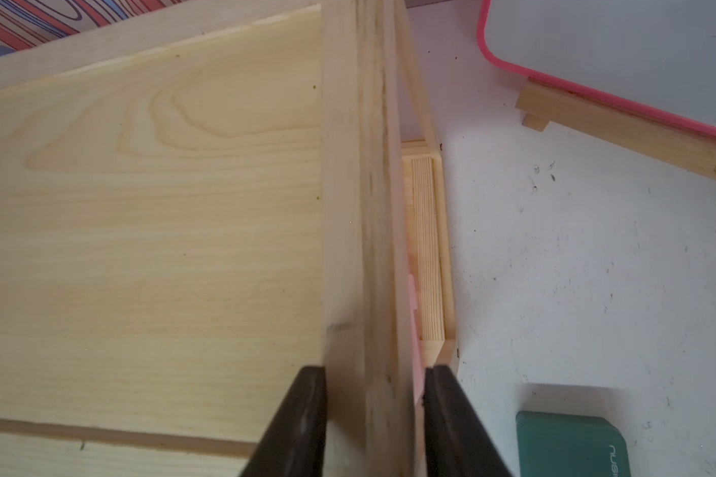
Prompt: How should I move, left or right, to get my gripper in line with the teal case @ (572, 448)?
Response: Right

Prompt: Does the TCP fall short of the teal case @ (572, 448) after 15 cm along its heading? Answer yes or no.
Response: No

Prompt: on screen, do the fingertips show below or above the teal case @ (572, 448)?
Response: Above

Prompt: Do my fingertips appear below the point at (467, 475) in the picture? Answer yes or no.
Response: No

